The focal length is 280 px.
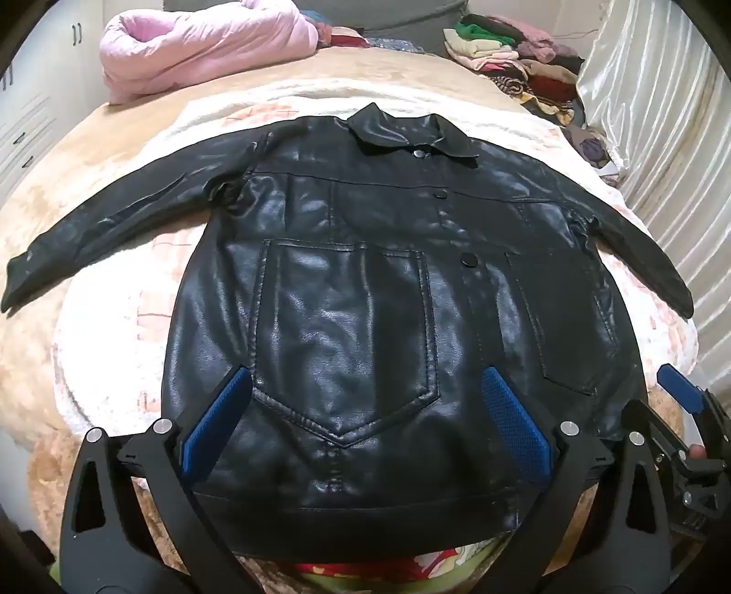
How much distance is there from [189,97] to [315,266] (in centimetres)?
74.3

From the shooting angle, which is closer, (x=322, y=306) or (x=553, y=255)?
(x=322, y=306)

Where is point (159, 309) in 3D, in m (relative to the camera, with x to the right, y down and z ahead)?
(-0.163, 0.015, 0.179)

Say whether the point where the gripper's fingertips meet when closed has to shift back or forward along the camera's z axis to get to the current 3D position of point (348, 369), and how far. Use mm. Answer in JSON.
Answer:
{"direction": "forward", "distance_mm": 45}

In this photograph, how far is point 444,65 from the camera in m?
1.09

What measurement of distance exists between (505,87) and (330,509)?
6.092 feet

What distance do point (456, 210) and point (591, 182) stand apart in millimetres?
487

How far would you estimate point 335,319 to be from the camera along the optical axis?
0.626 ft

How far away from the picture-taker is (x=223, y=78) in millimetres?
631

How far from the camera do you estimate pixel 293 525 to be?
120 millimetres

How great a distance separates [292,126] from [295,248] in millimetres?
213

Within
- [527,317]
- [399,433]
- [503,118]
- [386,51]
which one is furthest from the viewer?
[386,51]

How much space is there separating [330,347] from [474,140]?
0.42 meters

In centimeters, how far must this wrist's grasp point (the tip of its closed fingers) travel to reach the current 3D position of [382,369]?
5.2

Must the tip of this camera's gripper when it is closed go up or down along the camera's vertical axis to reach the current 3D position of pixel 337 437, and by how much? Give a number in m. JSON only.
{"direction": "down", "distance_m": 0.055}

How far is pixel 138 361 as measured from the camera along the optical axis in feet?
0.51

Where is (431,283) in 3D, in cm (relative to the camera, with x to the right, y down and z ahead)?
(5.3, -0.5, 21.8)

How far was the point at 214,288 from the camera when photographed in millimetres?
184

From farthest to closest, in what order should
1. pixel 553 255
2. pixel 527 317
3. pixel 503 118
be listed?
pixel 503 118, pixel 553 255, pixel 527 317

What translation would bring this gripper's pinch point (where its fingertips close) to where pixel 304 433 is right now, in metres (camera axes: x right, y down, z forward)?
(-0.037, 0.053, 0.022)

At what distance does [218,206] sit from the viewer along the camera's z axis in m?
0.23

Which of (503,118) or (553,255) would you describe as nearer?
(553,255)

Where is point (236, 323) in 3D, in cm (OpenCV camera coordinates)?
(-8.8, 2.3, 17.7)

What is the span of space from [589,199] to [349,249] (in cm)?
41.0

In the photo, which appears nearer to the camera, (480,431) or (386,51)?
(480,431)

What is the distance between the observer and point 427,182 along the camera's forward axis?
12.44 inches

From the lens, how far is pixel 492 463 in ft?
0.50
